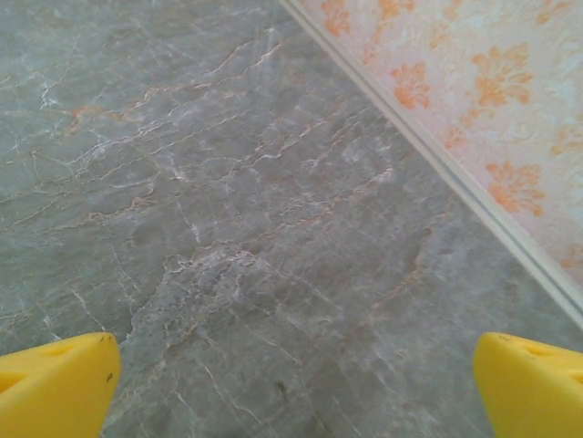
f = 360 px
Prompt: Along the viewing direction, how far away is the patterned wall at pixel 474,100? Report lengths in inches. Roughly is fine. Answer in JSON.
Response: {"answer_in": 12}

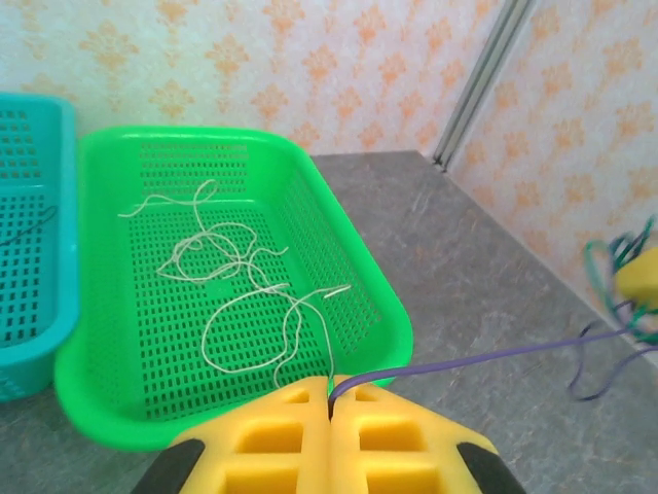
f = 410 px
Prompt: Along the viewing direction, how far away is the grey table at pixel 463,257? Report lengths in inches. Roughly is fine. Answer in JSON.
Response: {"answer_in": 24}

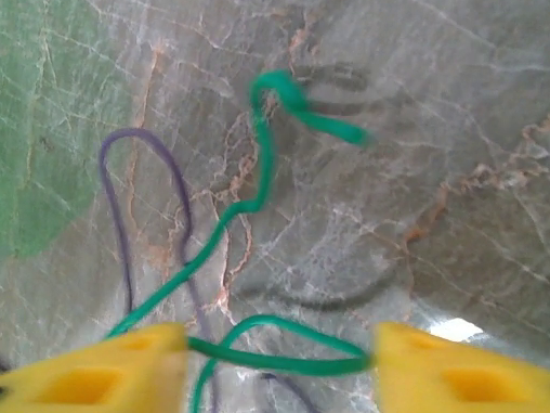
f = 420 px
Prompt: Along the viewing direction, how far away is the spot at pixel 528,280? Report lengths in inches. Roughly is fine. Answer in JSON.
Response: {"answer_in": 3}

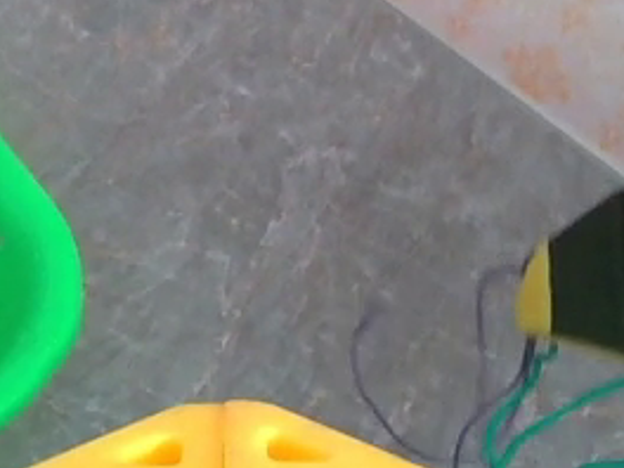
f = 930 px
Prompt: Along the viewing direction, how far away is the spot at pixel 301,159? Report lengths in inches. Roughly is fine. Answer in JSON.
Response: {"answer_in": 21}

